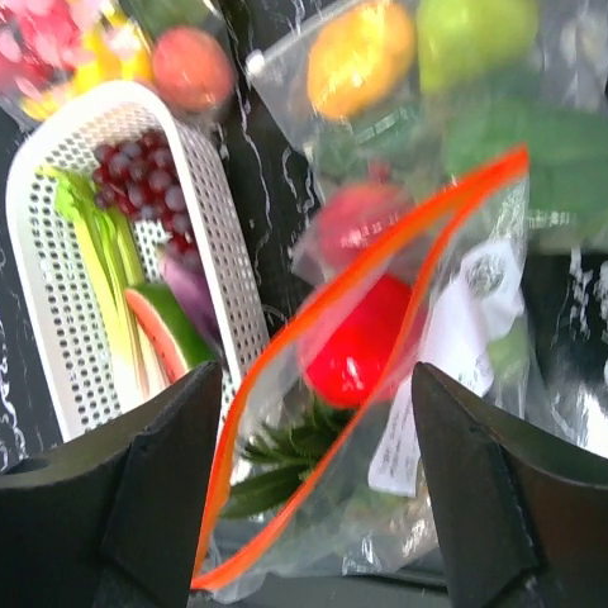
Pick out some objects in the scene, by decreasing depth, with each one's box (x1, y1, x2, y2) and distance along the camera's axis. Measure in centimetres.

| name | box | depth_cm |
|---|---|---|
| white plastic basket | [6, 81, 269, 441] | 50.7 |
| red fruit | [91, 167, 109, 186] | 45.8 |
| watermelon slice | [124, 282, 215, 383] | 44.6 |
| red grape bunch | [92, 130, 198, 256] | 42.8 |
| red fruit | [129, 158, 149, 184] | 42.7 |
| red fruit | [148, 168, 172, 199] | 41.9 |
| red fruit | [152, 27, 234, 113] | 40.3 |
| red fruit | [315, 181, 413, 270] | 33.1 |
| red fruit | [296, 274, 424, 409] | 26.3 |

